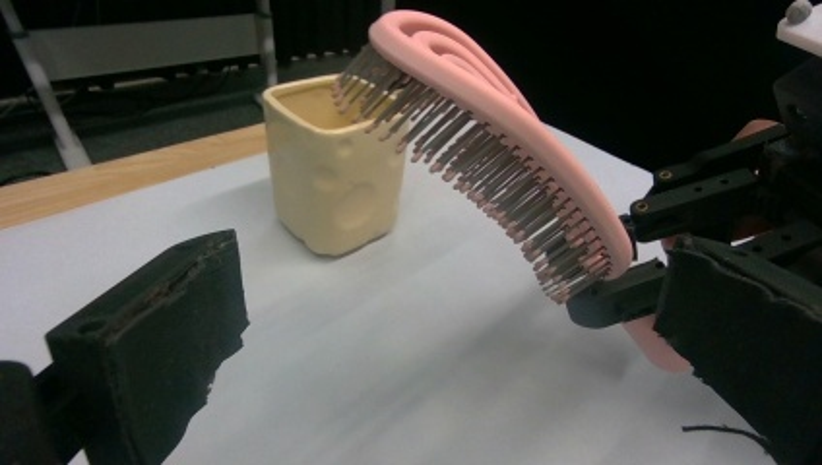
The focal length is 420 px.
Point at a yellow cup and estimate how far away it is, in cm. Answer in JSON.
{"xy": [338, 167], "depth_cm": 27.2}
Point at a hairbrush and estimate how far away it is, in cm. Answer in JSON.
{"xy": [423, 82], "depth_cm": 10.0}
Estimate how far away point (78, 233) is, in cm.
32.1
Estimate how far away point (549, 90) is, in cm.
101.6
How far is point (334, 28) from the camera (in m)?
2.283
